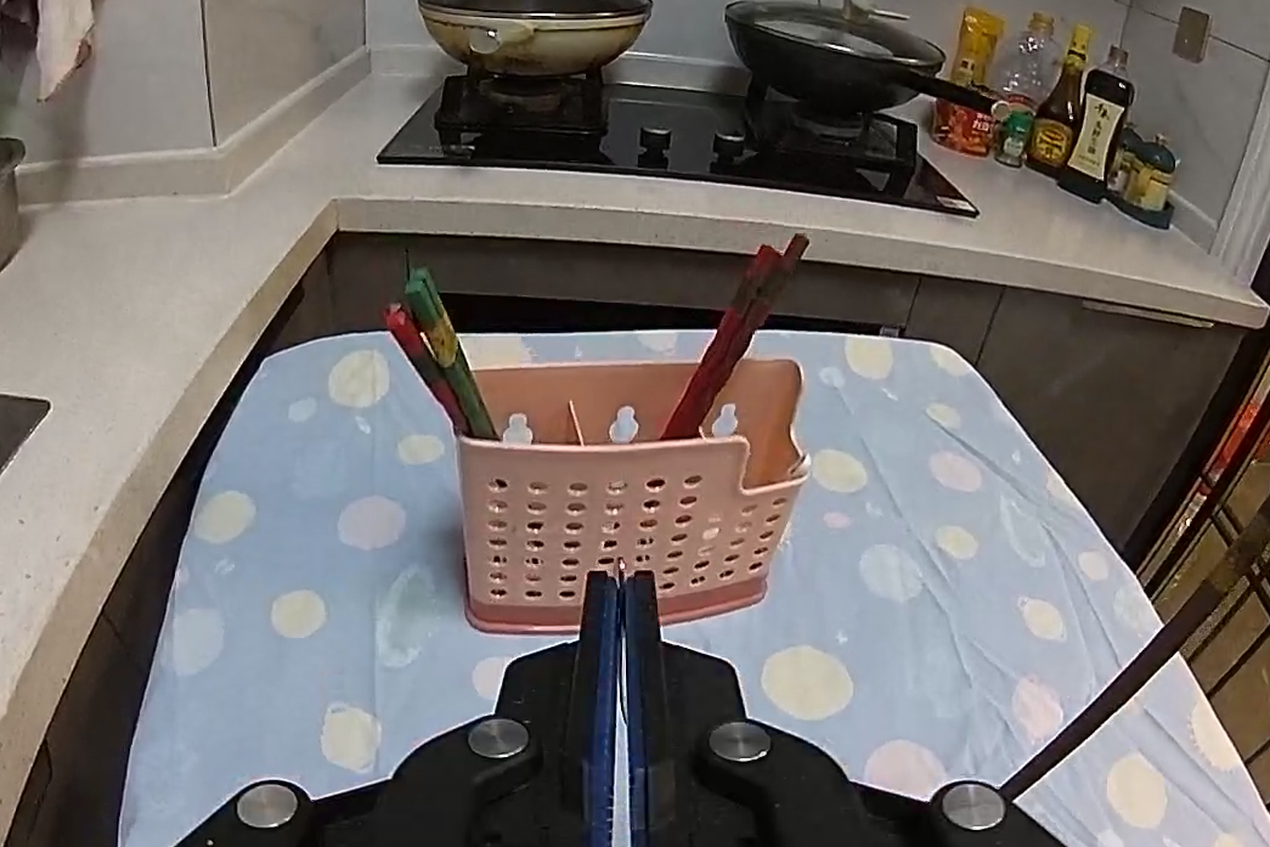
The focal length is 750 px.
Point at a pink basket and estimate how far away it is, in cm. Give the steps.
Location: (560, 504)
Endpoints: (461, 503), (802, 484)
Size in pixels = sqrt((802 - 461)^2 + (503 - 484)^2) = 342 px
Real size: about 17.7 cm
Depth = focal length * real size / size in pixels = 750 * 17.7 / 342 = 38.8 cm
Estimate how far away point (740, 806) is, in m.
0.072
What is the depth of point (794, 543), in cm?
49.6
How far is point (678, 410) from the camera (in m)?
0.398
